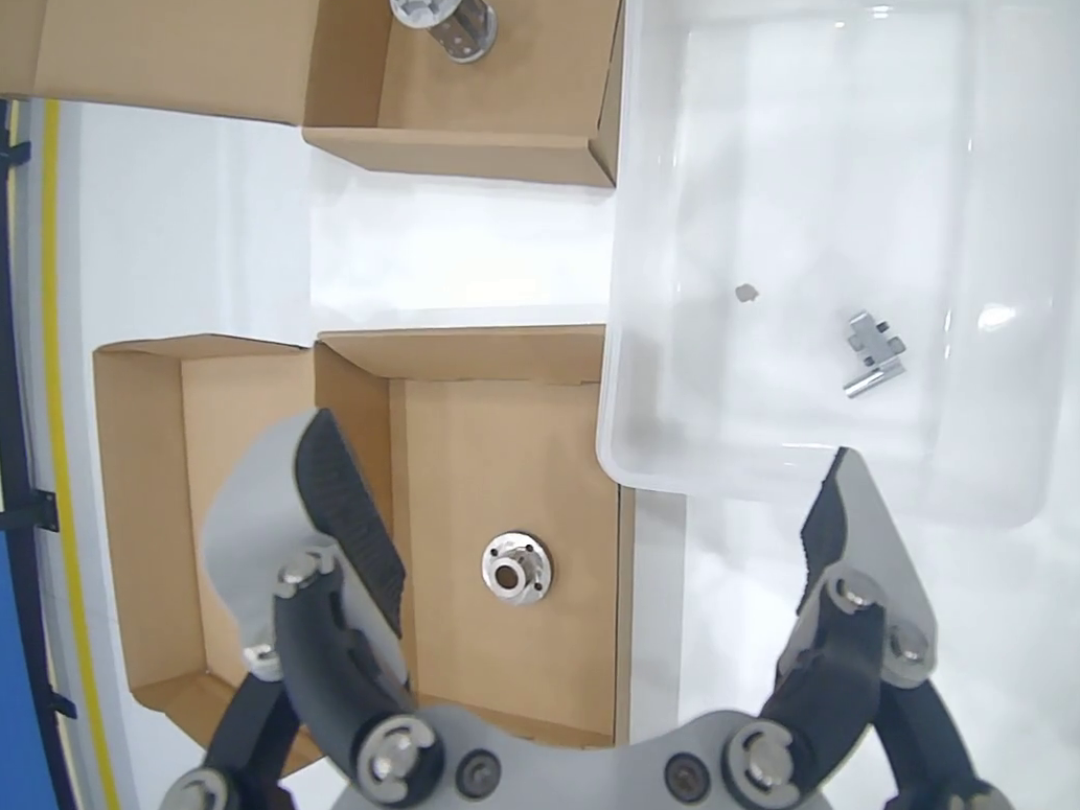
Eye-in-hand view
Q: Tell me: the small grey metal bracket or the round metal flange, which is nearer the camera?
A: small grey metal bracket
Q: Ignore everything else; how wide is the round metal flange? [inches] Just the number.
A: 2.1
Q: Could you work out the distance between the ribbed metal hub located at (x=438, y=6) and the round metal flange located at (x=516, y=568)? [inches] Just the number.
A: 14.4
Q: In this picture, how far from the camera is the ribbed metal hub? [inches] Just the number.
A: 11.6
